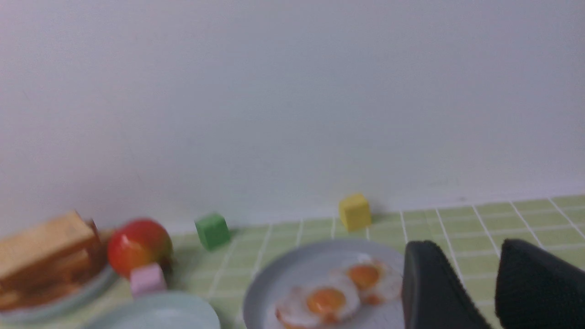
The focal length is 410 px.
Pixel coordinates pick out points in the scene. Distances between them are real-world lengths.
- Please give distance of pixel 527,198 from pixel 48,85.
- 27.3 inches.
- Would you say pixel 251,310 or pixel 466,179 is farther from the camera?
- Pixel 466,179.
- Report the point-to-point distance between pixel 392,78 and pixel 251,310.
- 12.9 inches.
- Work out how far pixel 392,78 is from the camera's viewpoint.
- 21.0 inches.
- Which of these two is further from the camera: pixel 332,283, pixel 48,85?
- Pixel 48,85.
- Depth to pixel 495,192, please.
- 22.5 inches.
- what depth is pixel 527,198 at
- 22.2 inches.
